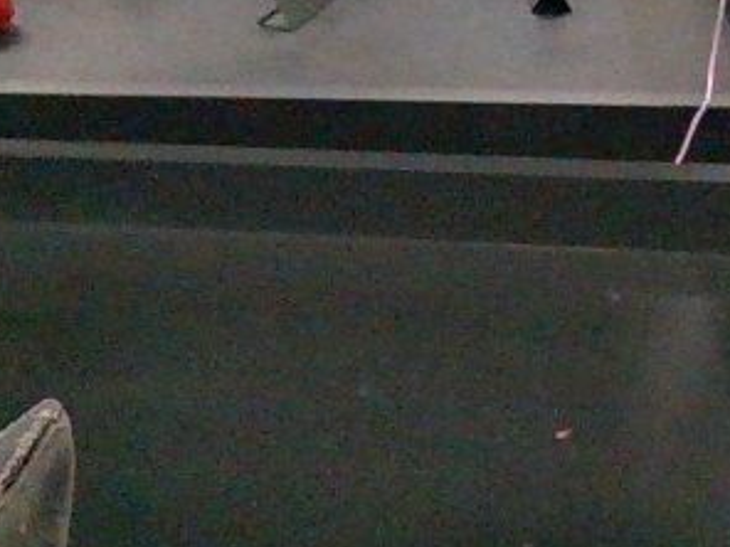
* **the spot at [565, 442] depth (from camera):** 64 cm
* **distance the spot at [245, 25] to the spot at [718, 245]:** 66 cm
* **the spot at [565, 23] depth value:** 117 cm
